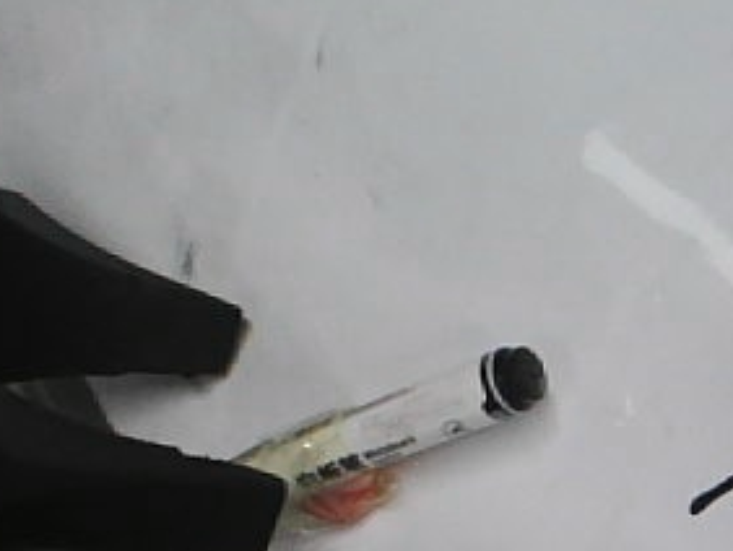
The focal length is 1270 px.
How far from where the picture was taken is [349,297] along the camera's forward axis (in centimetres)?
34.5

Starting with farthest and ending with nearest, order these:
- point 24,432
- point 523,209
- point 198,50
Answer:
point 198,50 > point 523,209 > point 24,432

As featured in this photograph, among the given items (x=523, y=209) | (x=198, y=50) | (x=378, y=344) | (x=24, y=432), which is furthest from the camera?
(x=198, y=50)

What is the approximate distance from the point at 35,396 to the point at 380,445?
0.522 feet

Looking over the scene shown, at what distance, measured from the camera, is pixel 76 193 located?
43.8cm

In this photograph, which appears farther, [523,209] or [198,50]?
[198,50]

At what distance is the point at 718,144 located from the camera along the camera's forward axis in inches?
10.92

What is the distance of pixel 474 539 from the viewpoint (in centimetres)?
30.2

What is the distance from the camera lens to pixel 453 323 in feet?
1.047

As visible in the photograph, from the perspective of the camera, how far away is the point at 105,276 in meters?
0.343

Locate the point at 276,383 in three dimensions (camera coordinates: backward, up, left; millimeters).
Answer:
(-358, -30, 25)

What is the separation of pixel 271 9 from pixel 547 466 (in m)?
0.172

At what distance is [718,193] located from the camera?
10.84 inches

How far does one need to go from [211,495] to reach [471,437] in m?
0.065

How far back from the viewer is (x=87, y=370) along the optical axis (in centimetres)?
34.8

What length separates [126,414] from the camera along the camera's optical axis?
0.398 metres

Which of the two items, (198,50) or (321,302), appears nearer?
(321,302)

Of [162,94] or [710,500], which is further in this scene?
[162,94]

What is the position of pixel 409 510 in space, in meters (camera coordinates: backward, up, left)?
(-0.317, -0.059, -0.011)

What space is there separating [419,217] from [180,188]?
0.099 meters

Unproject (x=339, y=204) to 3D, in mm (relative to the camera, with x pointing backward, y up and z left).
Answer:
(-355, 20, 7)

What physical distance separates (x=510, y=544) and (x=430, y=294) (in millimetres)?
68
